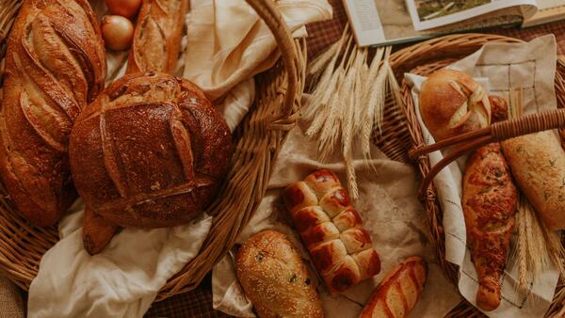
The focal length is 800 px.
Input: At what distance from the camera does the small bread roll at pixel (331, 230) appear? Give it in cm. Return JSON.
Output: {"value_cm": 118.0}
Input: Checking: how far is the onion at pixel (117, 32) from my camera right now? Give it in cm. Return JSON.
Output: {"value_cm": 121.5}
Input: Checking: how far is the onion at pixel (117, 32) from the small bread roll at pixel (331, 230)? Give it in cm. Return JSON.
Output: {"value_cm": 44.1}
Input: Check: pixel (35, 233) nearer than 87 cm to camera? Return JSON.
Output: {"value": false}
